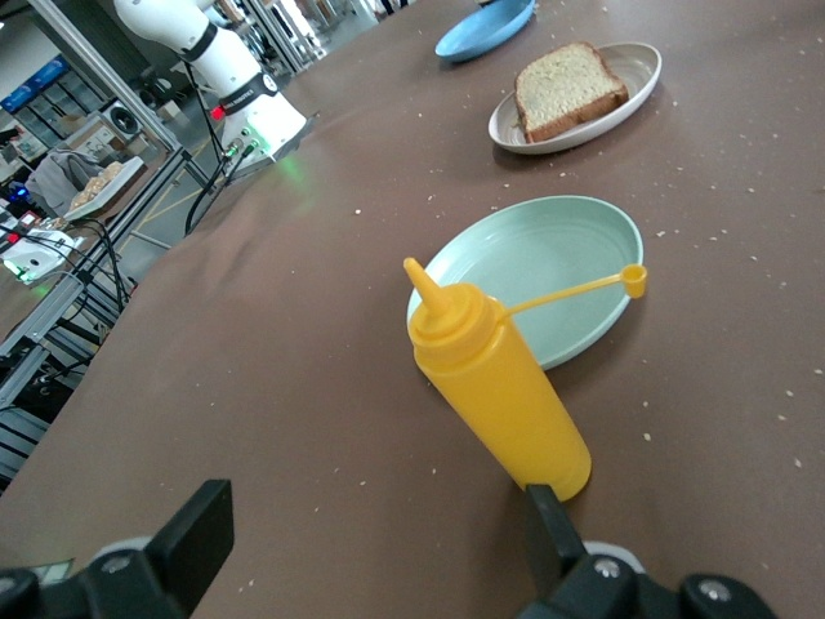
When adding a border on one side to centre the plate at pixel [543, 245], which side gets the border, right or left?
right
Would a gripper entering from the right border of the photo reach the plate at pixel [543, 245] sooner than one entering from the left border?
yes
